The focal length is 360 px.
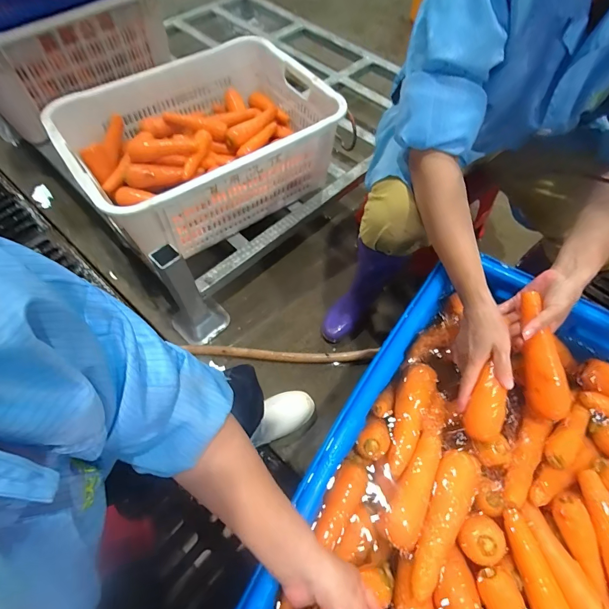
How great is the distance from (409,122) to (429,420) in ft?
1.392

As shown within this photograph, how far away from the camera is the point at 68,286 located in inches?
9.14

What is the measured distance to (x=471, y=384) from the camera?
1.685 ft

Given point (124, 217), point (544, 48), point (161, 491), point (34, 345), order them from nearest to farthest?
point (34, 345) < point (544, 48) < point (124, 217) < point (161, 491)

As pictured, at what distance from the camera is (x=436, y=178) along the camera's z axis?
0.499m

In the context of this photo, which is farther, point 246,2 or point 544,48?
point 246,2

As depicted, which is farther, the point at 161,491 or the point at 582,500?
the point at 161,491

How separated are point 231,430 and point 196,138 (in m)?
0.732

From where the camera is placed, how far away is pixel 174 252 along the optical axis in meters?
0.727

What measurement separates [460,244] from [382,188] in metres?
0.172

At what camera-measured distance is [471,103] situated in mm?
490

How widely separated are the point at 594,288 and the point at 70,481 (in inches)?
53.63

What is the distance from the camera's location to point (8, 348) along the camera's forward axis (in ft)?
0.556

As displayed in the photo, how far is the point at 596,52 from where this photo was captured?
486 mm

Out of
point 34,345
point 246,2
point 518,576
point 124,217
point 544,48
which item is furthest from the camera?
point 246,2

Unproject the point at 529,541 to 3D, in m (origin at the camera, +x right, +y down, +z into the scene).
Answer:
(0.283, 0.297, 0.455)

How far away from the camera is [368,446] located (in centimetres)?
50.3

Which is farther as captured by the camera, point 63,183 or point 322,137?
point 63,183

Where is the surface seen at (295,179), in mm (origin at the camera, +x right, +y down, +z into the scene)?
(-22, -315, 912)

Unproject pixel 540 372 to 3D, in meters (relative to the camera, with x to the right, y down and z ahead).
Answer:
(0.331, 0.095, 0.509)

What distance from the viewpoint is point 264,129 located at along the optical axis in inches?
37.57

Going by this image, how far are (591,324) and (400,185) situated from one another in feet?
1.200

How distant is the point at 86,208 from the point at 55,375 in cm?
115.0
